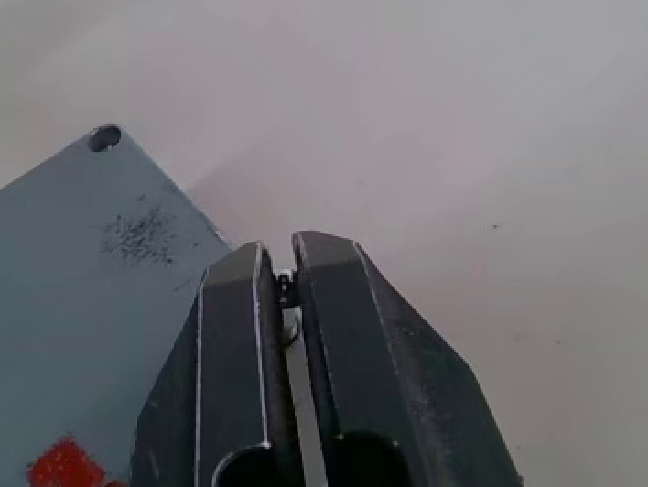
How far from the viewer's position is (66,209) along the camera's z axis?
5.13 inches

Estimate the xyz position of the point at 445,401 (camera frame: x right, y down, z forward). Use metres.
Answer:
(0.011, 0.015, 0.068)

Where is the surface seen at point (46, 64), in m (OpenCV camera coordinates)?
(-0.097, -0.063, 0.239)

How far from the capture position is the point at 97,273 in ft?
0.394

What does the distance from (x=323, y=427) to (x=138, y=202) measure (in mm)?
76

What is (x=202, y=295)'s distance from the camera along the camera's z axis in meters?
0.106

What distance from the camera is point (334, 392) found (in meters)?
0.066

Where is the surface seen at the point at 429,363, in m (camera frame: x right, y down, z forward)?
(0.010, 0.012, 0.071)

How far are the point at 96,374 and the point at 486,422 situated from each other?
0.206 feet

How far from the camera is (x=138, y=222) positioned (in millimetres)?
127

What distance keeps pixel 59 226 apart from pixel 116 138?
0.027 metres

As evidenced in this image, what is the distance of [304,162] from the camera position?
0.648 feet

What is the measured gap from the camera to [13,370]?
109 millimetres

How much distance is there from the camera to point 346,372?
0.068m

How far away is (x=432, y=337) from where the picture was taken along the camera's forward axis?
0.078 m
